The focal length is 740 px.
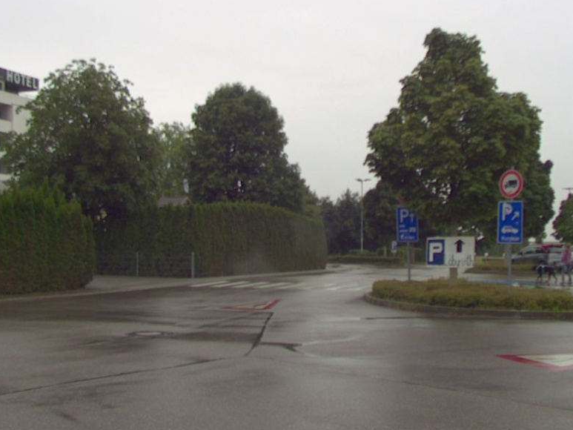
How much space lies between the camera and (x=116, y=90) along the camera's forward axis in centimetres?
3102

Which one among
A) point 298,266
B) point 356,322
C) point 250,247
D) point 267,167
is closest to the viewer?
point 356,322

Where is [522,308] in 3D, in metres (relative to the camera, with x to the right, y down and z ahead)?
(4.82, 1.87, 15.40)

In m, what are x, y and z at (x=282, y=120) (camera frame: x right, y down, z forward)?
(-0.29, -5.81, 46.90)

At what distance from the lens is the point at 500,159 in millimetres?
17461

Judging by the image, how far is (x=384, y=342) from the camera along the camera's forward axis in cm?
1133

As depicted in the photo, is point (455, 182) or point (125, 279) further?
point (125, 279)

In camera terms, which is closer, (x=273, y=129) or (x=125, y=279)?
(x=125, y=279)

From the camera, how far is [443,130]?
666 inches

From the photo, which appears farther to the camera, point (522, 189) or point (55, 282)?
point (55, 282)

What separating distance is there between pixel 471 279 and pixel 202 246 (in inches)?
499

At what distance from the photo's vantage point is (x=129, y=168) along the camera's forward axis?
29017 mm

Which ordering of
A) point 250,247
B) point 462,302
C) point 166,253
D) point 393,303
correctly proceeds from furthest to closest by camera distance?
point 250,247, point 166,253, point 393,303, point 462,302

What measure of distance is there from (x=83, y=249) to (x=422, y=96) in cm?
1172

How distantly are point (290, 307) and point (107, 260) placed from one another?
14.0 m

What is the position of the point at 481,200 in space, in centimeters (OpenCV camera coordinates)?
(452, -32, 1752)

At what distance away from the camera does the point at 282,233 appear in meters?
37.4

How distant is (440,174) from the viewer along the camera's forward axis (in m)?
17.0

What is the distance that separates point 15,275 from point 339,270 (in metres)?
39.0

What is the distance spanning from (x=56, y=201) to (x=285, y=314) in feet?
38.4

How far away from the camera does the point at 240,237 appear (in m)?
32.5

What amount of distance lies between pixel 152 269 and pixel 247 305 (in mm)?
11608

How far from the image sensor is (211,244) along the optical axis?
30051mm
